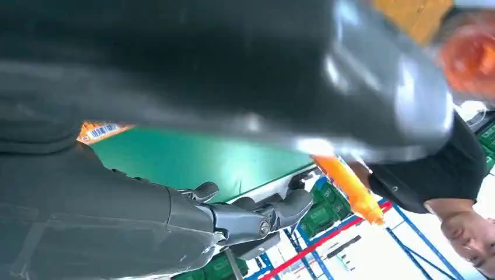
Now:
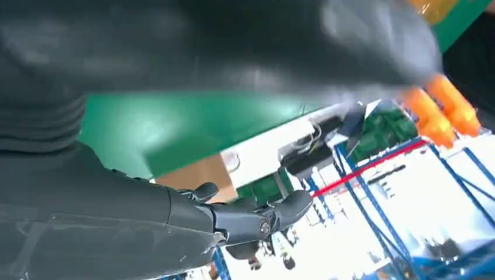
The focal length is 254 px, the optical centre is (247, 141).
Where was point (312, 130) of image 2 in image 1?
hidden
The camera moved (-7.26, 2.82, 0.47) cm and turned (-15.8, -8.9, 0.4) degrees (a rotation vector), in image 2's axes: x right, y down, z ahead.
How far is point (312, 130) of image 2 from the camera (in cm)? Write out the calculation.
Same point in image 1: hidden, so can't triangulate
Depth by eye ≈ 87.7 cm
